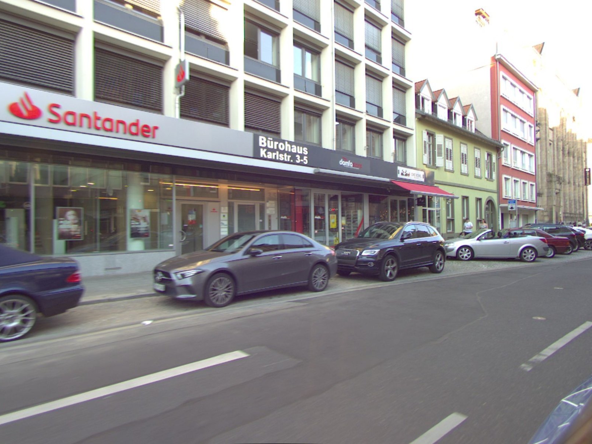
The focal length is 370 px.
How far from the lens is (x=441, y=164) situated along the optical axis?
82.1ft

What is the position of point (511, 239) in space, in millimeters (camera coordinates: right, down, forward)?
(9085, 697, 15986)

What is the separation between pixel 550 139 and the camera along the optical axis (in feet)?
143

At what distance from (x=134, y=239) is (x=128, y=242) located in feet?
0.54

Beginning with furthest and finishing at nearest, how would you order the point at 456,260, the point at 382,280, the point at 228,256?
1. the point at 456,260
2. the point at 382,280
3. the point at 228,256

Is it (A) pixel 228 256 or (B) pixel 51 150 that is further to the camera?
(B) pixel 51 150

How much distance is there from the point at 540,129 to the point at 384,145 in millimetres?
32084

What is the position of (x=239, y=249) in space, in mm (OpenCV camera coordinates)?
(-1189, 547, 7596)

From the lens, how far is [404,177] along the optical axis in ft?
63.9

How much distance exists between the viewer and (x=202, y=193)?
49.4ft

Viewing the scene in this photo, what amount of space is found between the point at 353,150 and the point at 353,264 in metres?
10.1

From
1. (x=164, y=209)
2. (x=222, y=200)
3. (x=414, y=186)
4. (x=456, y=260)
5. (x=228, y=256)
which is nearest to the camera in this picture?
(x=228, y=256)

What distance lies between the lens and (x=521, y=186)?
36443mm

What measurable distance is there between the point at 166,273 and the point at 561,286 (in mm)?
9244

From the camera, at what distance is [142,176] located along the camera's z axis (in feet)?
39.6

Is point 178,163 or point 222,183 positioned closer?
point 178,163

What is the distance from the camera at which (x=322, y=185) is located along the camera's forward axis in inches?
655

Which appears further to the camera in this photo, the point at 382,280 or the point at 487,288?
the point at 382,280

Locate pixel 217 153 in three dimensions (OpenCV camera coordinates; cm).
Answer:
(-250, -207, 1150)

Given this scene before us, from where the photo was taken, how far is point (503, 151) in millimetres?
32857

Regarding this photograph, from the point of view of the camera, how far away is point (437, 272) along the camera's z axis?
12107 millimetres

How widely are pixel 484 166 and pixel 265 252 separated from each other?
27.8 metres

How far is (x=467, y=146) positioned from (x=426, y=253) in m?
19.7
